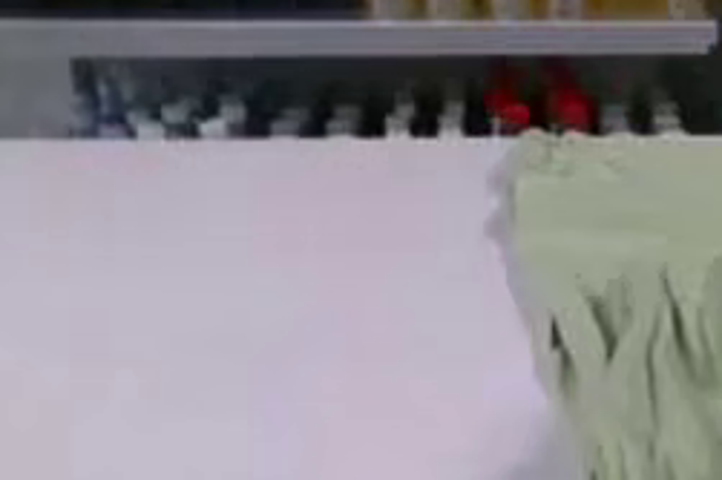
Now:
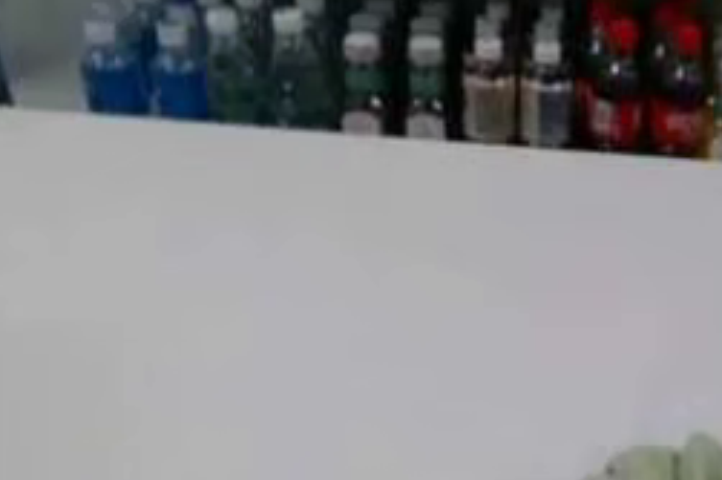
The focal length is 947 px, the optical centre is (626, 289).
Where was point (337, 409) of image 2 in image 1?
[276, 282]
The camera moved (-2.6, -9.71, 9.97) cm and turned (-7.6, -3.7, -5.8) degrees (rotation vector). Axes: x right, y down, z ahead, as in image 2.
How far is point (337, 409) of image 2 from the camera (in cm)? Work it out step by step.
In image 1: (276, 282)
Lens distortion: small
Without the rotation = (276, 282) rotated by (7.6, 3.7, 5.8) degrees = (349, 125)
Shift in y = 125 - 409 = -284 px
Pixels from centre = 125 - 289 = -164 px
Depth = (focal length * move down - pixels from centre * move ahead) / shift = (947 * (-9.71) - (-164) * 9.97) / (-284) = (-9195.37 - (-1635.08)) / (-284) = -7560.29 / (-284) = 26.6 cm
